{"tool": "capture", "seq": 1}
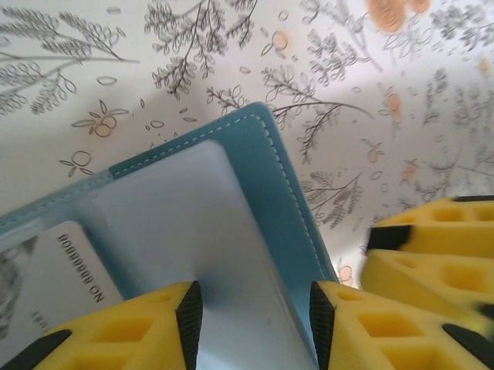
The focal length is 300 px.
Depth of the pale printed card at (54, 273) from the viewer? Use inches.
3.6 inches
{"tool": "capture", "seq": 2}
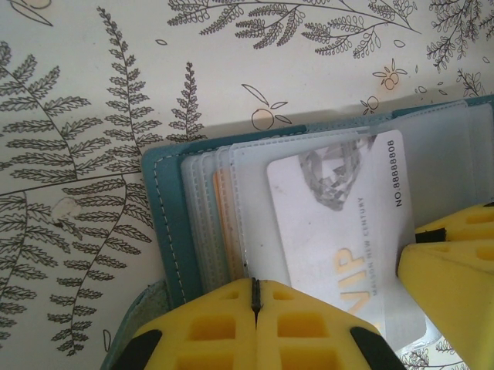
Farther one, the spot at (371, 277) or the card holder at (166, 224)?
the spot at (371, 277)
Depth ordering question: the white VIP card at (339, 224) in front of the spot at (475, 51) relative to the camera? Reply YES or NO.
YES
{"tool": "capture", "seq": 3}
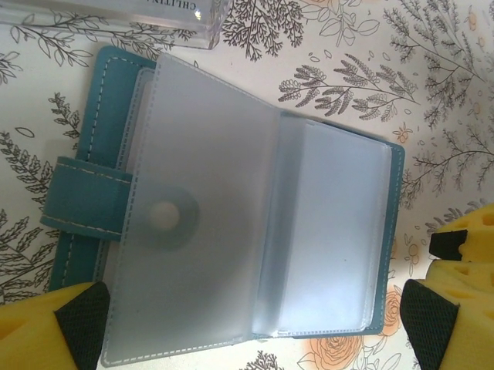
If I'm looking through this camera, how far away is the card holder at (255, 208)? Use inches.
4.9 inches
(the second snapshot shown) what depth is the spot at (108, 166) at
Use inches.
3.5 inches
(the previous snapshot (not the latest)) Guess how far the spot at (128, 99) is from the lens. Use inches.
3.5 inches
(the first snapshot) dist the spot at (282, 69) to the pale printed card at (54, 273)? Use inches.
5.1 inches
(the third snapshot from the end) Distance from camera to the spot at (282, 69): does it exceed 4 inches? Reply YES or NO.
YES
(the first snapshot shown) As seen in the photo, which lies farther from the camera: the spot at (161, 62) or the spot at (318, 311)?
the spot at (161, 62)
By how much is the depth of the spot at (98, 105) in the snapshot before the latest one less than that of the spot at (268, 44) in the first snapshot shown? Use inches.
2.4 inches
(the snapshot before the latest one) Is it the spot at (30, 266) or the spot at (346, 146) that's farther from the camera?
the spot at (346, 146)
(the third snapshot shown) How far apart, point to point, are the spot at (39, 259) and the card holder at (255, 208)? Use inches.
3.0 inches
